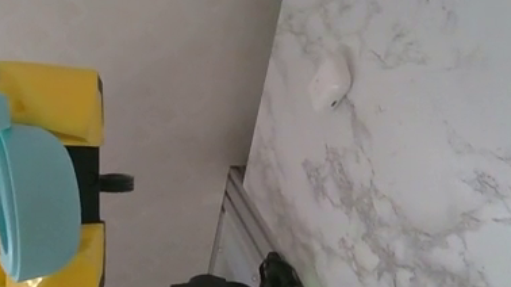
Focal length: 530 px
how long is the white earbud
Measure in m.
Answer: 0.06 meters.
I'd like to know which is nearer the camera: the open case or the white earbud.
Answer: The open case.
